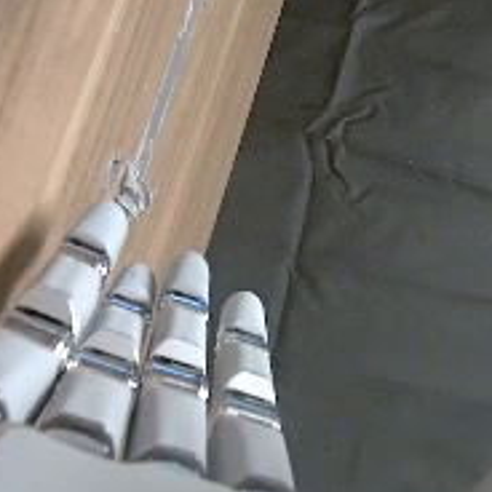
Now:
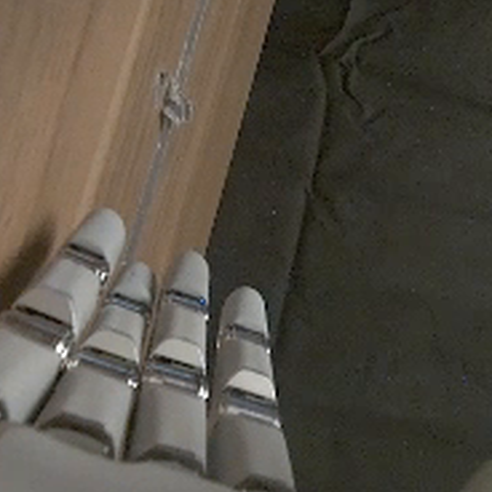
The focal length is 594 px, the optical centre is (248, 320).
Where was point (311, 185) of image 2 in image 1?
[295, 265]
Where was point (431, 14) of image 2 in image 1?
[420, 95]
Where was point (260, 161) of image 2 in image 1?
[242, 238]
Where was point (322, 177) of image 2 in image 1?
[306, 257]
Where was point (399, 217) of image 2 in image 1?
[386, 300]
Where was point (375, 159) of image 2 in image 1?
[362, 239]
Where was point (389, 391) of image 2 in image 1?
[374, 486]
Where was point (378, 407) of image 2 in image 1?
out of view
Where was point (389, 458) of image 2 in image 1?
out of view
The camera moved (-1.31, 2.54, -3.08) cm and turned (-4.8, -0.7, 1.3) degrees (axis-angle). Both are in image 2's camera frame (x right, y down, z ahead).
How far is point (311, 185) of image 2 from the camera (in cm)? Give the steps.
Match in image 1: (295, 265)
Lens distortion: small, but non-square pixels can throw off triangulation
Depth ≈ 56.7 cm
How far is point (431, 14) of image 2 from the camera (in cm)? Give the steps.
Match in image 1: (420, 95)
Lens distortion: small, but non-square pixels can throw off triangulation
Depth ≈ 57.9 cm
